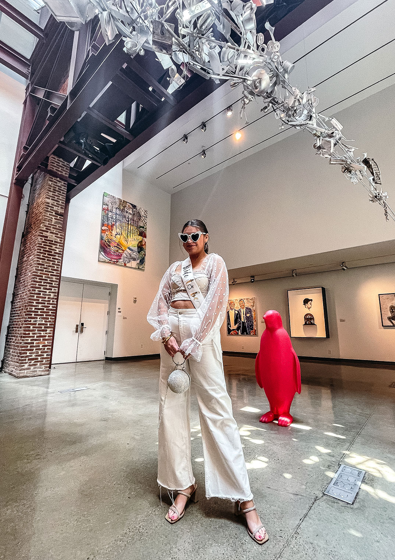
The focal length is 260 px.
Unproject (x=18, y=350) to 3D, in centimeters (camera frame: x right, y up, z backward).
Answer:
(-332, -132, -487)

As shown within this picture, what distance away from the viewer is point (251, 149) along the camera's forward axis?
312 inches

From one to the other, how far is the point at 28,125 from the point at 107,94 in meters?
3.16

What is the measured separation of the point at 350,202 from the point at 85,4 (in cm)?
643

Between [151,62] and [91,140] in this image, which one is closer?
[151,62]

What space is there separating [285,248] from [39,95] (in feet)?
20.5

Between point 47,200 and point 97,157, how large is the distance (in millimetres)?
1339

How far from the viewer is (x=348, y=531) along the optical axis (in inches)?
45.0

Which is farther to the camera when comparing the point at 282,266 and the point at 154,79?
the point at 282,266

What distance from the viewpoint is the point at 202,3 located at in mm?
1129

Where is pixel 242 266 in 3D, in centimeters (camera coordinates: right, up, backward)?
(135, 40, -777)

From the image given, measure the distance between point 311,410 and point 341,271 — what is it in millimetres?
6191

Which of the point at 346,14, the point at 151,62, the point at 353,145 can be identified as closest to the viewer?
the point at 151,62

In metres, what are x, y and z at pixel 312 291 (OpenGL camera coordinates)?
(3.71, -0.39, -8.36)

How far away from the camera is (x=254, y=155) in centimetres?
805

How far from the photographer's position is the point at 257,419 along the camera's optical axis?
2.74 metres

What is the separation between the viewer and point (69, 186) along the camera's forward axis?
6.52 m

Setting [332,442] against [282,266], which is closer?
[332,442]

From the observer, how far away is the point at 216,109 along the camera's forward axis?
6451 millimetres

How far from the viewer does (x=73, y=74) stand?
3733 millimetres

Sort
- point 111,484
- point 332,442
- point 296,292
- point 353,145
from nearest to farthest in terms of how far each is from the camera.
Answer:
point 111,484
point 332,442
point 353,145
point 296,292

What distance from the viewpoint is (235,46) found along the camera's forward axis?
4.31ft

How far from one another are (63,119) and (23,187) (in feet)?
9.87
